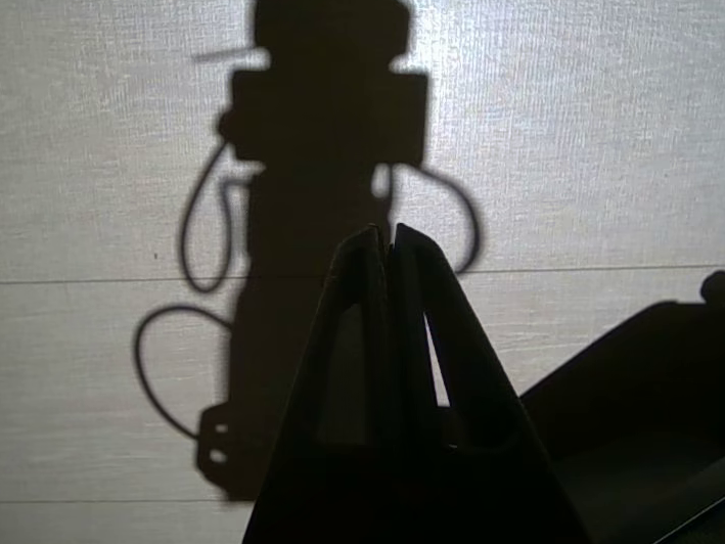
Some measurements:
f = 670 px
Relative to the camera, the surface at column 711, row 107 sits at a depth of 18 inches.
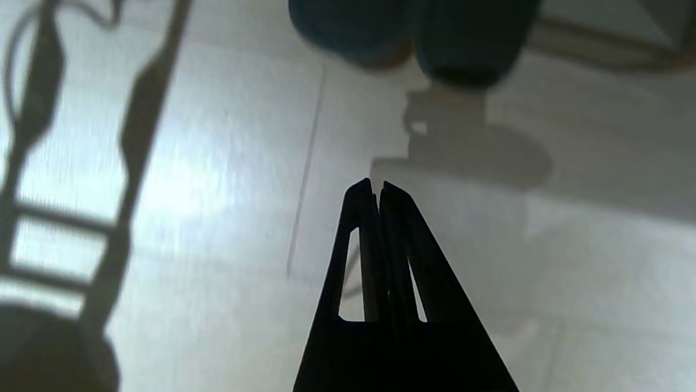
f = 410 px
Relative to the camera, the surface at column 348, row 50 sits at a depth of 10 inches.
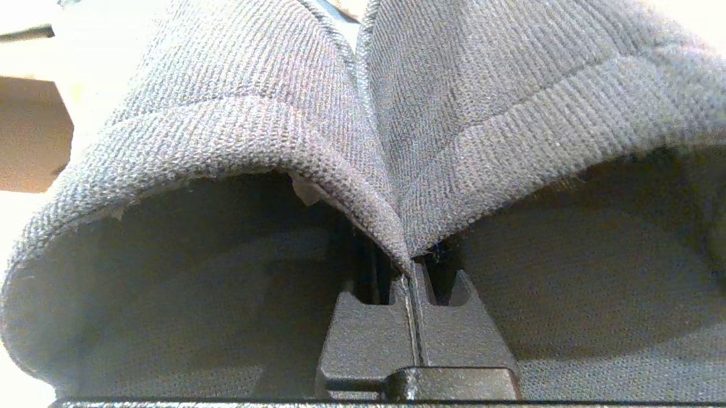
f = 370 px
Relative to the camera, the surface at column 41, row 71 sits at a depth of 26 inches.
